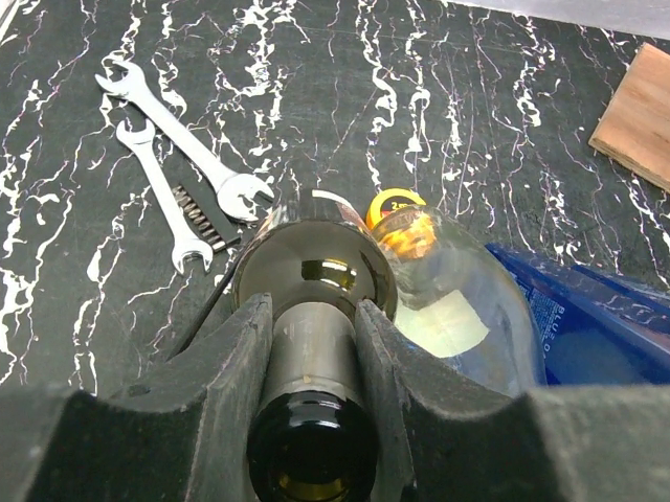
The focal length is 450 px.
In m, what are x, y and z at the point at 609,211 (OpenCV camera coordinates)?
(0.283, -0.040, 0.473)

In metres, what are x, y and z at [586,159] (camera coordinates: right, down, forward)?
(0.275, -0.100, 0.503)

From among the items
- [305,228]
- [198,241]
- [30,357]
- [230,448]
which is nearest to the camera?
[230,448]

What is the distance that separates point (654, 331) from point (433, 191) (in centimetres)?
25.4

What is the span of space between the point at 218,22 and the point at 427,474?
1.787ft

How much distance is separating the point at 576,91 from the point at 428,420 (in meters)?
0.61

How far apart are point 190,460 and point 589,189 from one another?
51.7cm

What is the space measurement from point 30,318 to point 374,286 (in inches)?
10.91

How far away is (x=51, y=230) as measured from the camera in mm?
356

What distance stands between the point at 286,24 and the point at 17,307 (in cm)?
40.3

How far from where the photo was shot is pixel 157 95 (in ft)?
1.44

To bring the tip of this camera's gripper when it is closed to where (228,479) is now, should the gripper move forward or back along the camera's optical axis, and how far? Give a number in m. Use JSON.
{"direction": "back", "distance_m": 0.061}

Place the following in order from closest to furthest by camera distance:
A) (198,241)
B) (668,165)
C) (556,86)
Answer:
1. (198,241)
2. (668,165)
3. (556,86)

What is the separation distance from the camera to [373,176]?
17.30 inches

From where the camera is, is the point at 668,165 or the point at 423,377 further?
the point at 668,165

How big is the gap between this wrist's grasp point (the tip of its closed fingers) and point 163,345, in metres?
0.22

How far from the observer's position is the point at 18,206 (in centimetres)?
36.0

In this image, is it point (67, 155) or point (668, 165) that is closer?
point (67, 155)

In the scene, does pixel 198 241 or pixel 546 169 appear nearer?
pixel 198 241

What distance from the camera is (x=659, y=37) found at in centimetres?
64.3

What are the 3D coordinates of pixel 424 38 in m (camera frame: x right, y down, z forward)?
(0.108, -0.258, 0.551)

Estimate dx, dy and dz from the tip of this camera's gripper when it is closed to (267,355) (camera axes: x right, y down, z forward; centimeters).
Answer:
(-1.3, 1.2, -1.4)

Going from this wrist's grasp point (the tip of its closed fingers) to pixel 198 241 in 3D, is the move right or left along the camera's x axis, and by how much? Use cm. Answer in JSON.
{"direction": "left", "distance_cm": 10.5}

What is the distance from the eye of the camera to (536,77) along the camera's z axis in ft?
1.81

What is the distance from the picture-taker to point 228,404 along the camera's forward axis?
8.5 centimetres

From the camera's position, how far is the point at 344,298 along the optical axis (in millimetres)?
180

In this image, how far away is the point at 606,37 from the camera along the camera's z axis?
2.038ft
